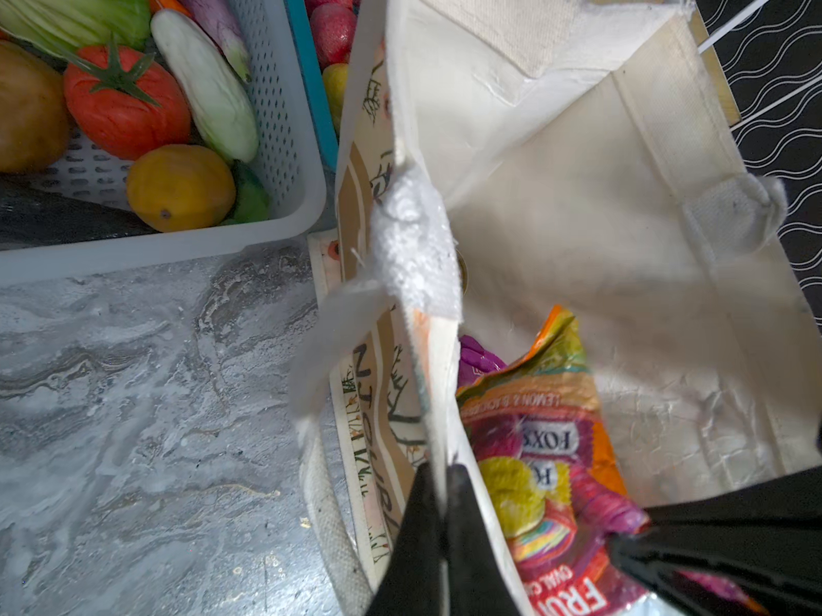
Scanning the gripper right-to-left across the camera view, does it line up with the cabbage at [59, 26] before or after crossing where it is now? After.
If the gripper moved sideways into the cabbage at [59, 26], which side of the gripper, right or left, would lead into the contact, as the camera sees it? Left.
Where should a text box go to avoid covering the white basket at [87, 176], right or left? Right.
